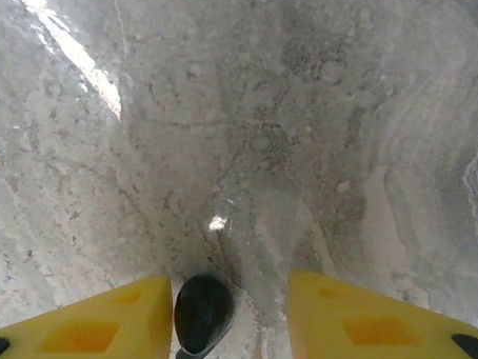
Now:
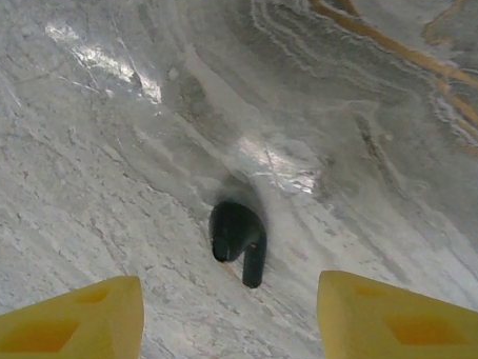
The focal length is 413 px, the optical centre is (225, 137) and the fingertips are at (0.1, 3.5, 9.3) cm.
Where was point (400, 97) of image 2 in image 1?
out of view
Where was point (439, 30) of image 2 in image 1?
out of view
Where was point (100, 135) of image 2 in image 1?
[209, 211]
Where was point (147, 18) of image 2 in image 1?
[357, 123]
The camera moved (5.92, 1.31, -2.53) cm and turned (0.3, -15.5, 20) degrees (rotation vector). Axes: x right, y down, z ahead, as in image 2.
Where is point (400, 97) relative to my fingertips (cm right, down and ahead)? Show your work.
Same point in image 1: out of view, so can't triangulate
Depth ≈ 9.2 cm
Right of the camera = (x − centre x) × depth / focal length = (400 − 225) × 9.2 / 413 = 3.9 cm
Down from the camera = (y − centre y) × depth / focal length = (97 − 137) × 9.2 / 413 = -0.9 cm
From the fingertips = (right, down, depth) − fingertips = (3.9, -0.9, 9.2) − (0.1, 3.5, 9.3) = (3.8, -4.4, -0.1) cm
Between the fingers? no
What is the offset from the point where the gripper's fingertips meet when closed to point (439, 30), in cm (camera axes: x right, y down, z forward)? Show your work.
Same point in image 1: out of view, so can't triangulate
Depth ≈ 8.4 cm
Right of the camera = (x − centre x) × depth / focal length = (439 − 225) × 8.4 / 413 = 4.4 cm
Down from the camera = (y − centre y) × depth / focal length = (30 − 137) × 8.4 / 413 = -2.2 cm
From the fingertips = (right, down, depth) − fingertips = (4.4, -2.2, 8.4) − (0.1, 3.5, 9.3) = (4.3, -5.7, -0.9) cm
Between the fingers? no
